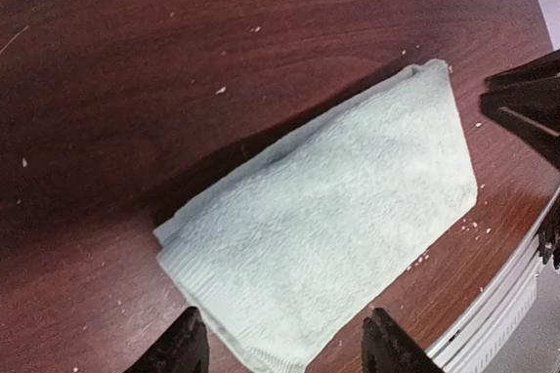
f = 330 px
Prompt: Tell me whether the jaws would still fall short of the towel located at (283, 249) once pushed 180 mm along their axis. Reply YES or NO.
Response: NO.

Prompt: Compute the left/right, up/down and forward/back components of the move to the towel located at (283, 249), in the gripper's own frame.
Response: Left: 1 mm / down: 33 mm / forward: 75 mm.

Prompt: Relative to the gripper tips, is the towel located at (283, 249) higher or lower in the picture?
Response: Higher.

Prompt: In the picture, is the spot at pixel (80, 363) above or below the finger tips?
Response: Below.

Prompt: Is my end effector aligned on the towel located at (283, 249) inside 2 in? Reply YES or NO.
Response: YES.

